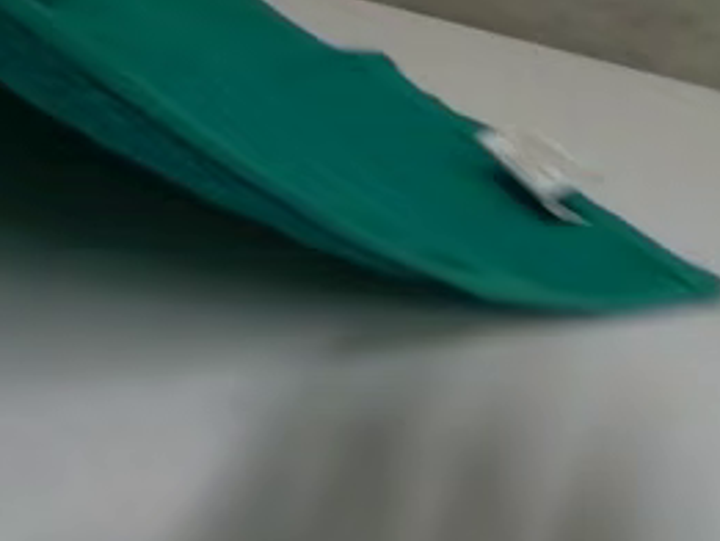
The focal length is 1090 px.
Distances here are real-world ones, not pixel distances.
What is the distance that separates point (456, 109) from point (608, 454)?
0.909 ft

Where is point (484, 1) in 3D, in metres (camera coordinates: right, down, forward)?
(0.074, -0.164, 0.665)

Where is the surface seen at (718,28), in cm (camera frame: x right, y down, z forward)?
(20.0, -13.7, 63.2)

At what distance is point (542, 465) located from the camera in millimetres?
263

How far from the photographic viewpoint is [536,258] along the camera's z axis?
0.37 metres

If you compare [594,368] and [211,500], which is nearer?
[211,500]

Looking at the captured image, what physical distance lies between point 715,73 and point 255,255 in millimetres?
395

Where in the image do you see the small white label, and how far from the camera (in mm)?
(542, 166), 444 mm

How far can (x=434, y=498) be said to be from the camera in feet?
0.81

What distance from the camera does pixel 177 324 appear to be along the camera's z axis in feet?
0.98

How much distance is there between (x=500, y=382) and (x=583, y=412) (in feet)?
0.07

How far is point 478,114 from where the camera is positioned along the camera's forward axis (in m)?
0.52

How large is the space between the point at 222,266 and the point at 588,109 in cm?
27.9

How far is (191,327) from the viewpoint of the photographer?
299 mm

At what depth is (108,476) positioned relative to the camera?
237mm

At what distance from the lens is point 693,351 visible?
33.1 cm
